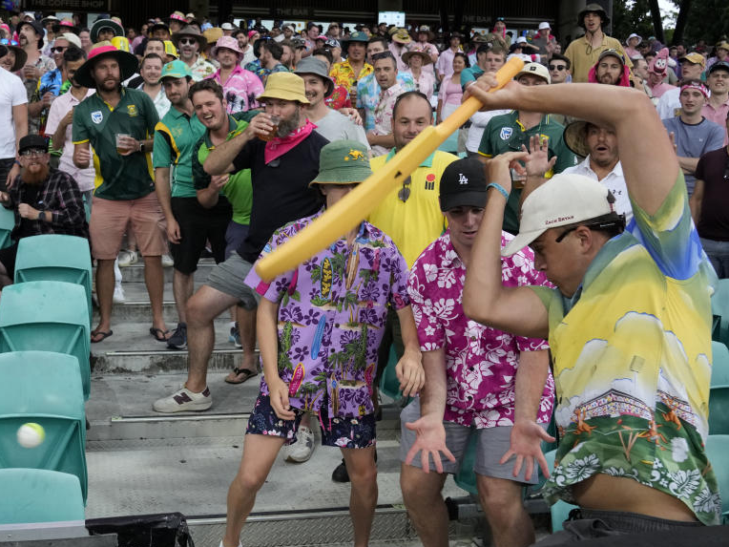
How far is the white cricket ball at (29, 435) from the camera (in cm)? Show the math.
Opposite edges: (16, 435), (45, 435)
Physical size ≈ 13.7 cm
Size in pixels = 45 - 16 = 29 px
Focal length ≈ 970 px
Depth = focal length * physical size / size in pixels = 970 * 13.7 / 29 = 458.2 cm
